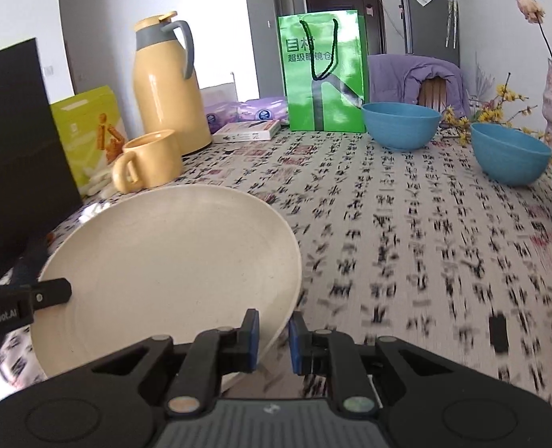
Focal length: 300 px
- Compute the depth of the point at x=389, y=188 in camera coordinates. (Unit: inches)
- 14.4 in
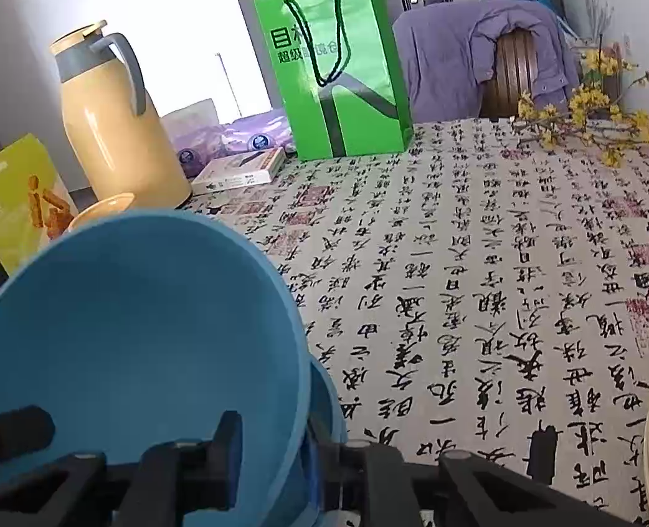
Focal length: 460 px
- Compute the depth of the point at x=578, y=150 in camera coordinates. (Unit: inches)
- 22.2 in
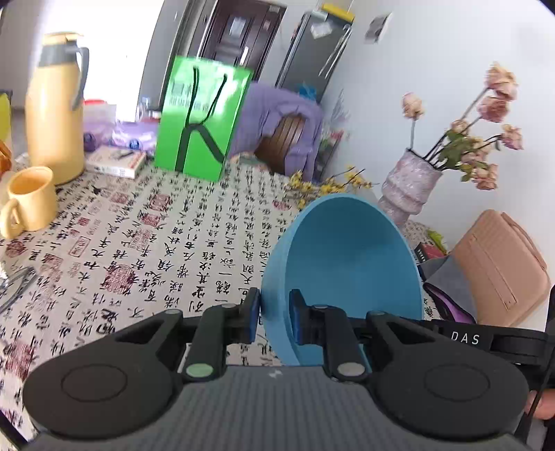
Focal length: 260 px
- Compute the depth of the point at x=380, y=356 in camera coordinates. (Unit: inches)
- 2.9 in
